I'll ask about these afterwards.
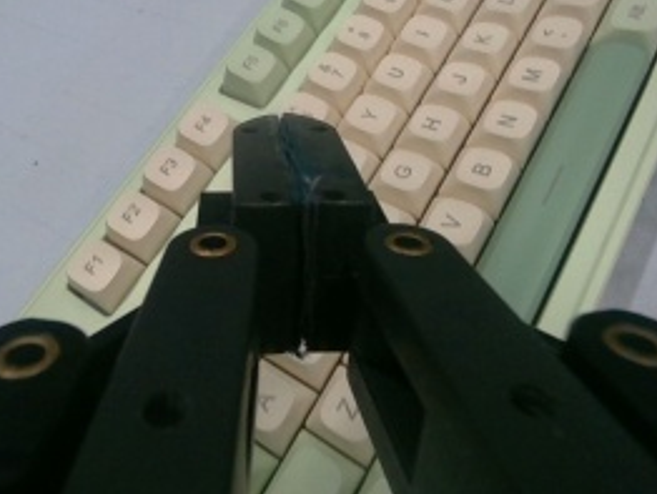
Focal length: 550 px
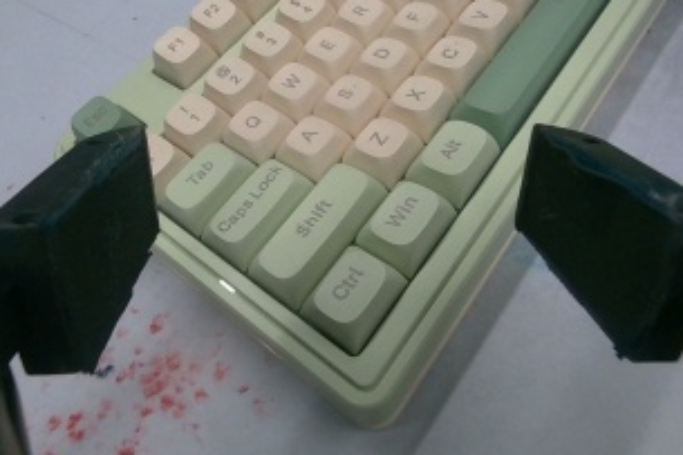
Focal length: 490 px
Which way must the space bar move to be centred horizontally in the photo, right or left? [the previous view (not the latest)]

left

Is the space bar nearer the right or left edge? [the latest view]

right

